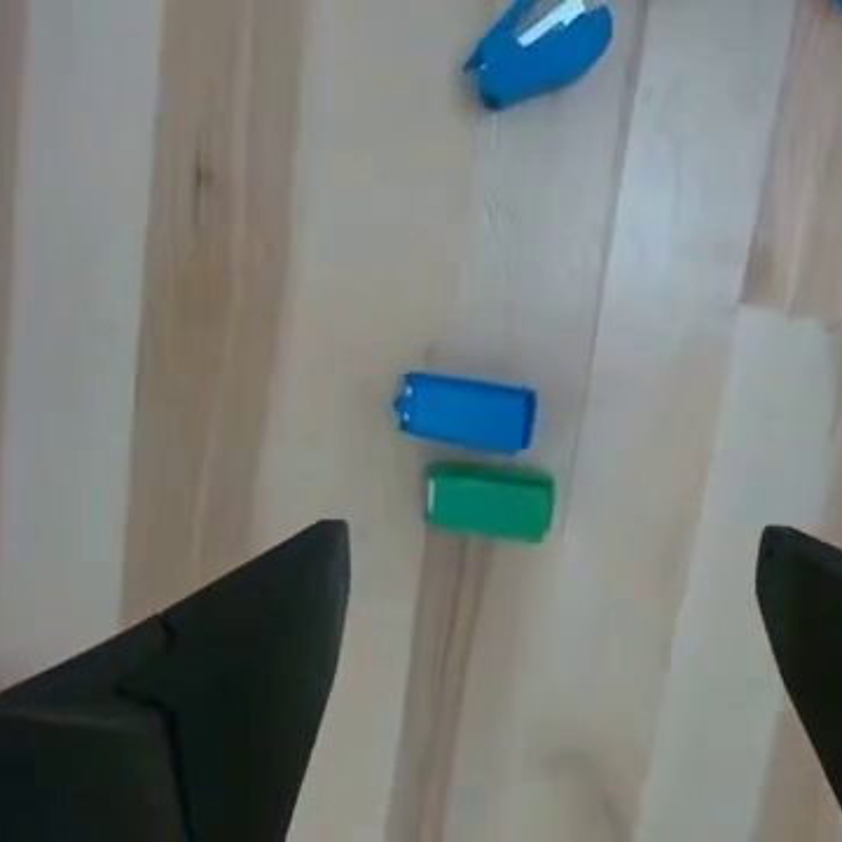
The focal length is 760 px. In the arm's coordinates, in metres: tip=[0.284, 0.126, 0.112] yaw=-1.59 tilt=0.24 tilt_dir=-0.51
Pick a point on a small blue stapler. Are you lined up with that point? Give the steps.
Small blue stapler: pixel (466, 410)
Spot straight below the gripper: (480, 433)
Error right in the picture ~ -0.004 m
Error up in the picture ~ 0.007 m
Picture right, in the arm's axes = (cos(yaw), sin(yaw)) = (cos(-1.59), sin(-1.59)) = (-0.019, -1.000)
Picture up, in the arm's axes = (-sin(yaw), cos(yaw)) = (1.000, -0.019)
Move = error right * picture right + error up * picture up = -0.004 * (-0.019, -1.000) + 0.007 * (1.000, -0.019) = (0.007, 0.004) m
New position = tip + move = (0.284, 0.126) + (0.007, 0.004) = (0.291, 0.130) m
Distance to move = sqrt(0.007**2 + 0.004**2) = 0.008 m
Lined up (within 0.02 m)? 0.008 < 0.02, so yes
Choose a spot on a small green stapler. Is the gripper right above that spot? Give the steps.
Small green stapler: pixel (489, 501)
Spot straight below the gripper: (480, 433)
Error right in the picture ~ 0.002 m
Error up in the picture ~ -0.020 m
Picture right, in the arm's axes = (cos(yaw), sin(yaw)) = (cos(-1.59), sin(-1.59)) = (-0.019, -1.000)
Picture up, in the arm's axes = (-sin(yaw), cos(yaw)) = (1.000, -0.019)
Move = error right * picture right + error up * picture up = 0.002 * (-0.019, -1.000) + (-0.020) * (1.000, -0.019) = (-0.020, -0.002) m
New position = tip + move = (0.284, 0.126) + (-0.020, -0.002) = (0.264, 0.124) m
Distance to move = sqrt((-0.020)**2 + (-0.002)**2) = 0.02010 m
Lined up (within 0.02 m)? 0.02010 >= 0.02, so no
